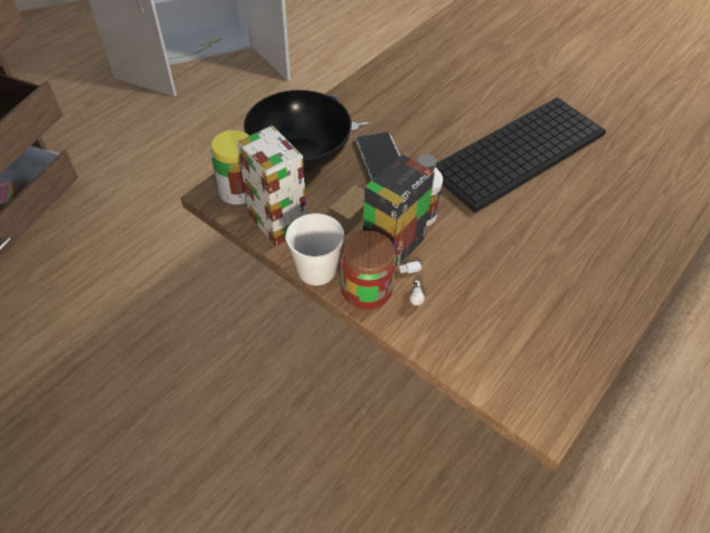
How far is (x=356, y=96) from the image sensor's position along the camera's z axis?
1.351 metres

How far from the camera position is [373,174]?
1.197m

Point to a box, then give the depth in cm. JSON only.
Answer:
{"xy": [272, 182], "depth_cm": 98.5}

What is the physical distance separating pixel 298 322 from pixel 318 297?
0.923m

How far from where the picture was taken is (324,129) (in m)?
1.256

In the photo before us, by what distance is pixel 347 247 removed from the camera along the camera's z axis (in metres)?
0.966

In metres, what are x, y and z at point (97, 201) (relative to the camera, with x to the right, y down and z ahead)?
(-0.893, -0.224, 2.241)

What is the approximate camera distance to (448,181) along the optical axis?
118.2cm

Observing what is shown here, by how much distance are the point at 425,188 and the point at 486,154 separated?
0.288 m

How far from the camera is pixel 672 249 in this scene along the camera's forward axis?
1111mm

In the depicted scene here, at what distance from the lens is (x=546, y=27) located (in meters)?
1.522

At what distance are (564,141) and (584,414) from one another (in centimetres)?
56.6

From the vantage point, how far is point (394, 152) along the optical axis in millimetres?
1235

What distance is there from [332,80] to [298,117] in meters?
1.495

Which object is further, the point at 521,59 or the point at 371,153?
the point at 521,59

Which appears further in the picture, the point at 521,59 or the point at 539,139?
the point at 521,59

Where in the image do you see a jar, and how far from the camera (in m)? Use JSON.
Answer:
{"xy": [229, 167], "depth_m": 1.077}

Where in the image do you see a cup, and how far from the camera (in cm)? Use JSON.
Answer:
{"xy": [315, 243], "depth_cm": 106.7}

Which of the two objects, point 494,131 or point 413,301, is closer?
point 413,301

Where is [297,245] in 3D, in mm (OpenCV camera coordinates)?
(-93, -33, 1047)
